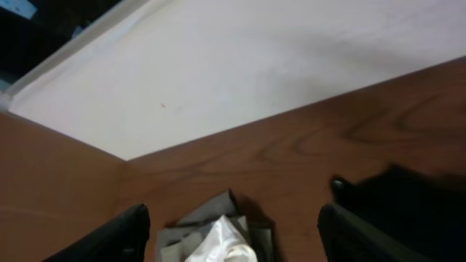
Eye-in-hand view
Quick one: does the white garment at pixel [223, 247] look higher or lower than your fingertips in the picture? Lower
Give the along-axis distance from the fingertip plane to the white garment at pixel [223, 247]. 20.5 centimetres
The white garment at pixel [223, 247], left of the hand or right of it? Left
